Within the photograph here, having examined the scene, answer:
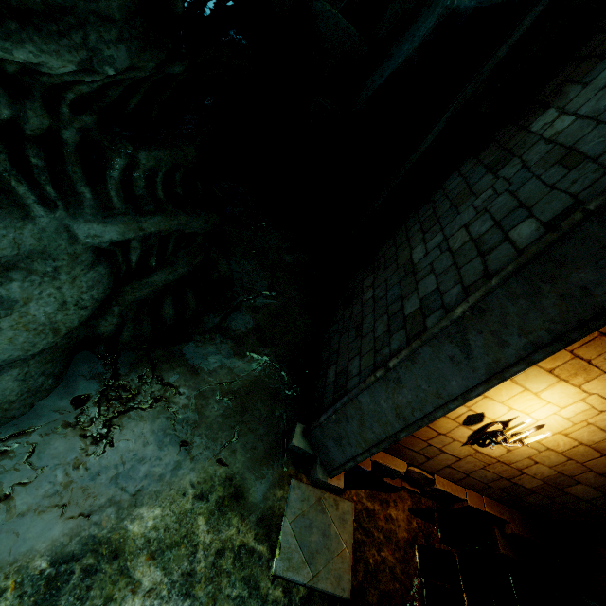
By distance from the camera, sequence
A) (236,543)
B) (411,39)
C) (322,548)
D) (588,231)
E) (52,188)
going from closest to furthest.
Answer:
(588,231)
(52,188)
(236,543)
(322,548)
(411,39)

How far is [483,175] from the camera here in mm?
4840

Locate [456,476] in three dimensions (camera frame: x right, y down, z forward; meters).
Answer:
(2.59, 2.92, 5.10)

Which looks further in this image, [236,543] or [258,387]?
[258,387]

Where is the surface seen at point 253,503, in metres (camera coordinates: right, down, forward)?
(-0.67, 2.70, 4.08)

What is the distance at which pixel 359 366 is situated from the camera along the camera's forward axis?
490cm

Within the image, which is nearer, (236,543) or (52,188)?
(52,188)

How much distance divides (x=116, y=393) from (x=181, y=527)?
1882mm

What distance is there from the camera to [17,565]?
9.37ft

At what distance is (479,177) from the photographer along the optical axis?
489cm

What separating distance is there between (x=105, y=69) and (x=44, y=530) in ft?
13.9

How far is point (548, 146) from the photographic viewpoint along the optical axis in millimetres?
3871

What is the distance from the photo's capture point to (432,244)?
198 inches

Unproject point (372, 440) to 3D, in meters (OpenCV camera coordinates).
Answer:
(0.92, 1.82, 3.99)

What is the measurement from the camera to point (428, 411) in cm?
343

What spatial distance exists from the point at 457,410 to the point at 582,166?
3183 millimetres

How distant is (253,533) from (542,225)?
4985mm

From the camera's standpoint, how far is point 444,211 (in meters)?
5.27

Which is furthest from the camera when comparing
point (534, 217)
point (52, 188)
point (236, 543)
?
point (236, 543)

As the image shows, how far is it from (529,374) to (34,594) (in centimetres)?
552

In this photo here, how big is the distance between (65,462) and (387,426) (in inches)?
149

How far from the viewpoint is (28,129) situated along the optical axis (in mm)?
2629

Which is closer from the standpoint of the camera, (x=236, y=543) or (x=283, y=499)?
(x=236, y=543)
